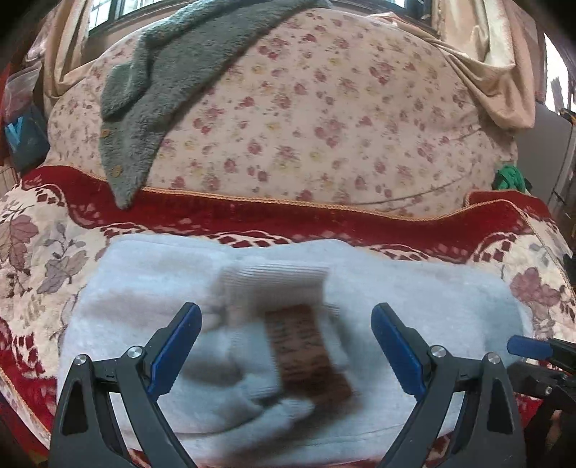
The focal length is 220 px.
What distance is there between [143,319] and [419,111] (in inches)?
25.31

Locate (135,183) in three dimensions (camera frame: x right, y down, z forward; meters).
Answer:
(-0.314, -0.122, 0.372)

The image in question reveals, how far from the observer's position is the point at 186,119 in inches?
15.48

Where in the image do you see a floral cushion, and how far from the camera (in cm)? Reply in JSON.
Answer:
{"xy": [324, 119], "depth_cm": 39.9}

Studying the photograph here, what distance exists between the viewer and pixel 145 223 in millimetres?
380

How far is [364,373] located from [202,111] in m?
0.518

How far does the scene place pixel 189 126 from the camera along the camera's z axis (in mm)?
394

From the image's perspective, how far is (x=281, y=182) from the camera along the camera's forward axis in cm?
41.5

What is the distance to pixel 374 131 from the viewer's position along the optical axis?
0.413 metres

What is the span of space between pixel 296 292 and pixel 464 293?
228 mm

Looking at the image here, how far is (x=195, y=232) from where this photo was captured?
1.197 feet

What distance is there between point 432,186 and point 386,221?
0.155 meters

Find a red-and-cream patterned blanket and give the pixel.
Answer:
(54, 230)

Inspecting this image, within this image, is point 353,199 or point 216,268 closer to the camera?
point 216,268

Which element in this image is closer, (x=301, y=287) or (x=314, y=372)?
(x=314, y=372)

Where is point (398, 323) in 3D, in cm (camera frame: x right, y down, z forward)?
(4.9, 3.6, 8.4)

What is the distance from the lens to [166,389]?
0.200 feet

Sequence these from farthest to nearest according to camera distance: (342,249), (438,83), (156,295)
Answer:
(438,83) > (342,249) > (156,295)

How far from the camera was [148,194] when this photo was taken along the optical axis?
0.396 meters
